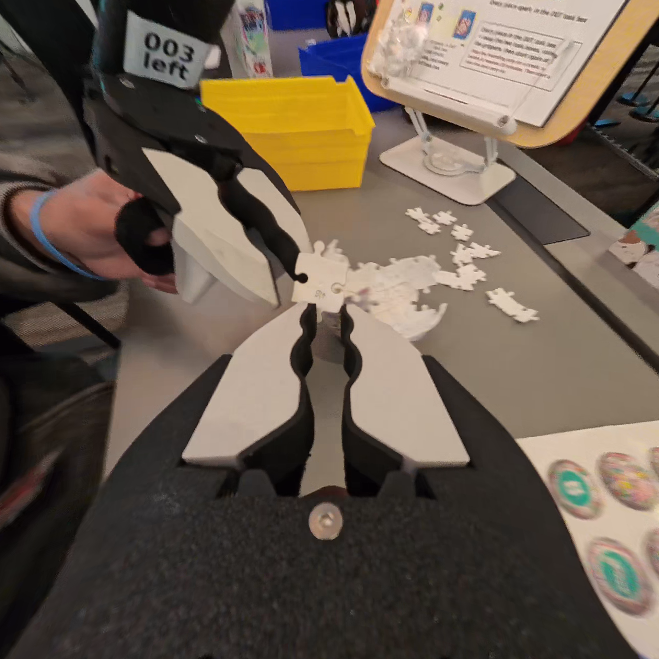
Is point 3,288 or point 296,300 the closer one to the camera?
point 296,300

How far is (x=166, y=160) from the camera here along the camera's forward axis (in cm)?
13.0

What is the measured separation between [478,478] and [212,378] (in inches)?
2.91

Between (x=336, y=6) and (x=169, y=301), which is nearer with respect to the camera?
(x=169, y=301)

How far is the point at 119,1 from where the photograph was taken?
4.83 inches

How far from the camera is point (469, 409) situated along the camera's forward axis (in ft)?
0.247

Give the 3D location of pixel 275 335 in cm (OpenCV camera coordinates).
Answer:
(-2.0, 0.2, 10.2)

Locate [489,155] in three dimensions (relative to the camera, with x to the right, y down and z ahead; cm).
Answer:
(27.6, -30.0, 47.6)

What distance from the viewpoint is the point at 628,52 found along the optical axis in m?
0.299

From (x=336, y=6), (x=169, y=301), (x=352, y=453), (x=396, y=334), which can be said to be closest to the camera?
(x=352, y=453)

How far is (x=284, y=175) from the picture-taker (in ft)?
1.502

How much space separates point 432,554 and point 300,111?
697 millimetres

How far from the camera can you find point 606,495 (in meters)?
0.243

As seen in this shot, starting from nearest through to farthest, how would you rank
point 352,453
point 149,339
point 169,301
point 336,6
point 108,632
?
point 108,632, point 352,453, point 149,339, point 169,301, point 336,6

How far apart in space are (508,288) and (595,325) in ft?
0.347

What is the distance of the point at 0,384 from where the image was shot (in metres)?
0.315

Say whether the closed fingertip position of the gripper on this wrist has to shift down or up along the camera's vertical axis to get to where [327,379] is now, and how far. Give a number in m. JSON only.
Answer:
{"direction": "down", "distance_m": 0.066}

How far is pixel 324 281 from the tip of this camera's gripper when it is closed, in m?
0.015

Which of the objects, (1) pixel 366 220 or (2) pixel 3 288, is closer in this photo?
(2) pixel 3 288

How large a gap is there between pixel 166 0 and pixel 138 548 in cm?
20.4

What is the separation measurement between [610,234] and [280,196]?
55.2 centimetres

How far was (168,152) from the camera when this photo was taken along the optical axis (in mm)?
145

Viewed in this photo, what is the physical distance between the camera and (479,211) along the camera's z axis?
18.57 inches

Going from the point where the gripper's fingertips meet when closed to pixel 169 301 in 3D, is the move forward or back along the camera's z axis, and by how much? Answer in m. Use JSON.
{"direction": "forward", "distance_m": 0.218}

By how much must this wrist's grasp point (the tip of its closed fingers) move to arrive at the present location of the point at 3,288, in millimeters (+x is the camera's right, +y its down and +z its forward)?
(-274, -24, 90)

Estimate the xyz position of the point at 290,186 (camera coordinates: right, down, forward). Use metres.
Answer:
(-0.068, -0.248, 0.480)

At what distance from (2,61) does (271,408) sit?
4.713 metres
